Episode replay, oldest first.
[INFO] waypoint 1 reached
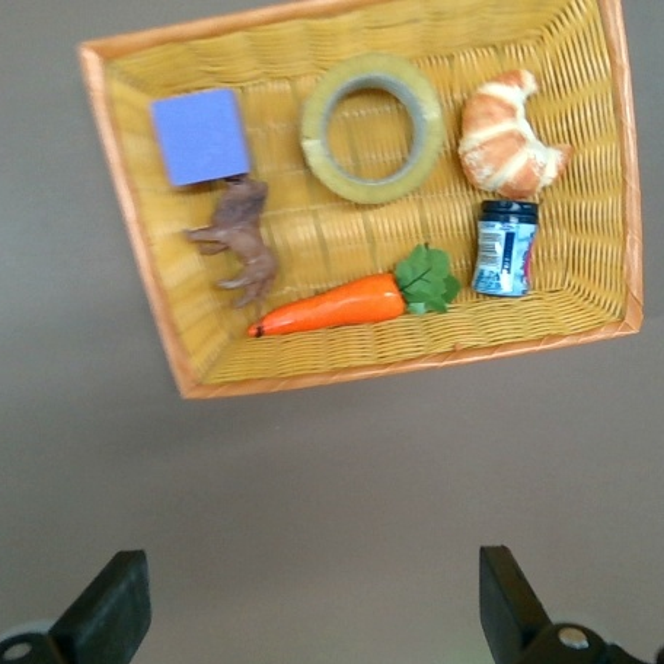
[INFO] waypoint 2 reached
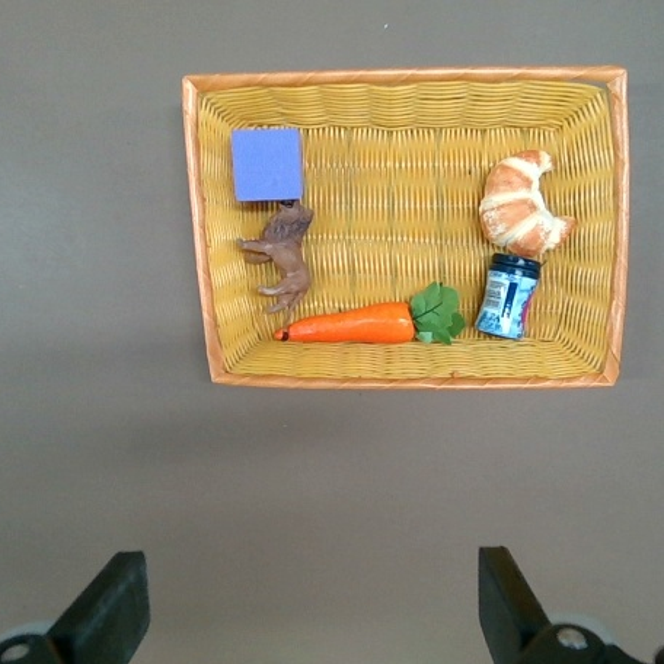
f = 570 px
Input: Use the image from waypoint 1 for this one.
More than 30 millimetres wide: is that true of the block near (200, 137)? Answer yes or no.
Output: Yes
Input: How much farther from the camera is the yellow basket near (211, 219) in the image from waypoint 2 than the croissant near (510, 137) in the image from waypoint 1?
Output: 86 millimetres
